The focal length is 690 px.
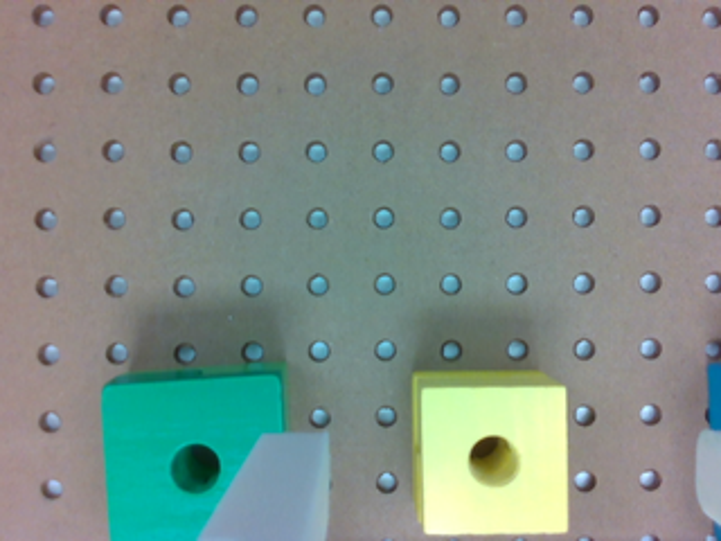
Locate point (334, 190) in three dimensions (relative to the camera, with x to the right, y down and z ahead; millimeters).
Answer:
(-10, -30, 263)

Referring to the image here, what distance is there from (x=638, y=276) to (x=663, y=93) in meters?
0.07

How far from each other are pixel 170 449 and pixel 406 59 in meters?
0.16

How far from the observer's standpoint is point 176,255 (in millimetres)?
262

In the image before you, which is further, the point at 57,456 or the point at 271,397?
the point at 57,456

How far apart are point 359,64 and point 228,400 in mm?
133

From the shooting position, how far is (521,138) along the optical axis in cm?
26.4

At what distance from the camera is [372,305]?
0.865 ft

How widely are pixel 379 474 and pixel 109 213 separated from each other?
0.14 m

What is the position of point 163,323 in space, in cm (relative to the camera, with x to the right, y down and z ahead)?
(-7.5, 2.0, 26.2)

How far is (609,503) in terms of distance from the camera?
0.27m

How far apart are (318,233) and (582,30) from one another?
4.97 inches

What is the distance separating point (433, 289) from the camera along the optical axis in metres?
0.26

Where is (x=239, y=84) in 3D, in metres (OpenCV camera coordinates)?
(-0.046, -0.070, 0.263)

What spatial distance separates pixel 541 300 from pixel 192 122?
149 millimetres

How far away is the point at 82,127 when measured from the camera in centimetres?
26.1

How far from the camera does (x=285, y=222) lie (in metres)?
0.26

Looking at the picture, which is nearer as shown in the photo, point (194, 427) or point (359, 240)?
point (194, 427)

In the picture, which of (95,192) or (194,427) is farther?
(95,192)

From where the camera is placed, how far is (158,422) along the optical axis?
0.761ft

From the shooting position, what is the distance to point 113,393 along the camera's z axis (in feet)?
0.76
